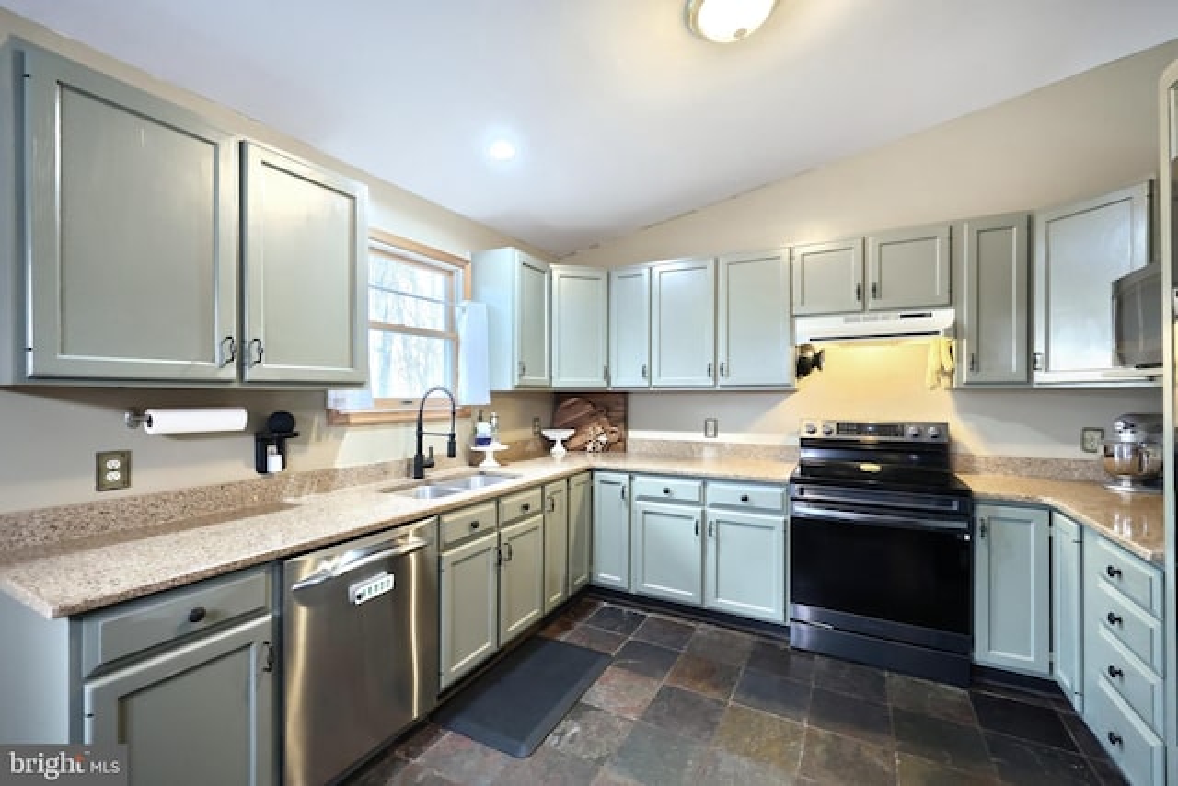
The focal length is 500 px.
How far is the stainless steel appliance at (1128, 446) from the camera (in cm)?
227.5
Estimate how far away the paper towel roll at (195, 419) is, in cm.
166.0
